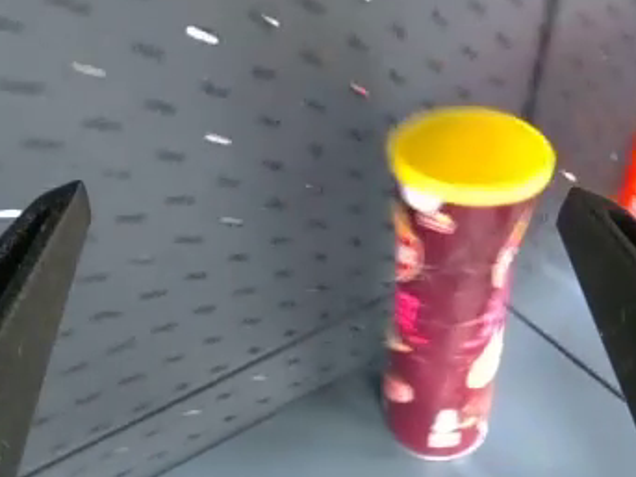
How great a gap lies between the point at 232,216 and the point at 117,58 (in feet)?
0.331

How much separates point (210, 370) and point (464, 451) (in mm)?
163

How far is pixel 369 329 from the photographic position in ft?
1.412

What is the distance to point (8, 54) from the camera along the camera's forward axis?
214mm

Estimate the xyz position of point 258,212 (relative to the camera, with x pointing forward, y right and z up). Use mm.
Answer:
(320, -31, 13)

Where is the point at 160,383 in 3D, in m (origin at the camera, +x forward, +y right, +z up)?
(0.342, -0.088, -0.081)

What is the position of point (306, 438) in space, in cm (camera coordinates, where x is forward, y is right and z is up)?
(40.0, -0.7, -12.9)

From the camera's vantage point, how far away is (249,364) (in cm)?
37.9

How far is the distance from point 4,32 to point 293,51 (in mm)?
124

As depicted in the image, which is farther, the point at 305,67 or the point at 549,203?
the point at 549,203

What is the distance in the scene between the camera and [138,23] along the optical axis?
235 millimetres

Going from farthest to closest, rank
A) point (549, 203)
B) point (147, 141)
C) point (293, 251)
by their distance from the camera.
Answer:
1. point (549, 203)
2. point (293, 251)
3. point (147, 141)

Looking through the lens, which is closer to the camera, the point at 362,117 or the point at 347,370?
the point at 362,117

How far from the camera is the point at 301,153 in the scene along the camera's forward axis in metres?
0.317

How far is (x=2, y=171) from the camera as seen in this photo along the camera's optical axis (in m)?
0.233

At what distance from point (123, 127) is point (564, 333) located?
0.356m

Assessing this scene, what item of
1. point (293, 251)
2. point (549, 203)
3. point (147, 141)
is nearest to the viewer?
point (147, 141)

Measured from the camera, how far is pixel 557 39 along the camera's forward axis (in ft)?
1.296

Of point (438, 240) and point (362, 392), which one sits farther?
point (362, 392)

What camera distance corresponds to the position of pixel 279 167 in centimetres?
31.3

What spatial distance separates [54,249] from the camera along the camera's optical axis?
0.102 m

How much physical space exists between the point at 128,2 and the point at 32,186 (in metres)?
0.082

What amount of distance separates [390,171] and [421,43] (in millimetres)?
73
